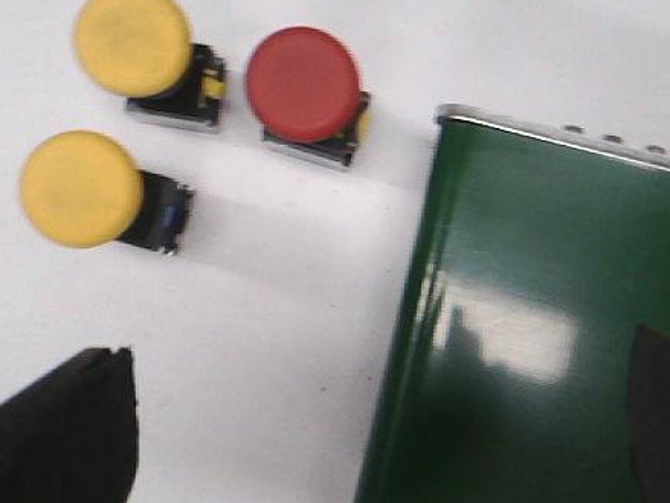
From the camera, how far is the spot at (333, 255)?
0.315 metres
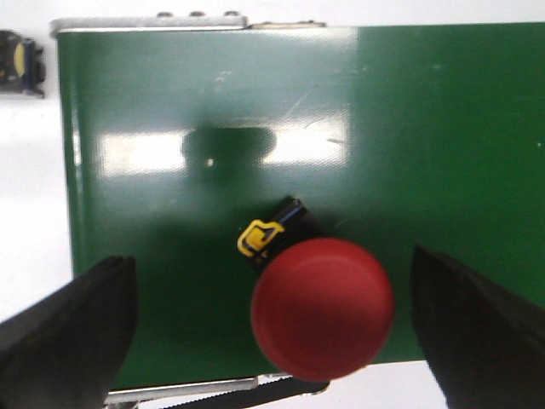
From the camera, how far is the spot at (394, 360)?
0.190 metres
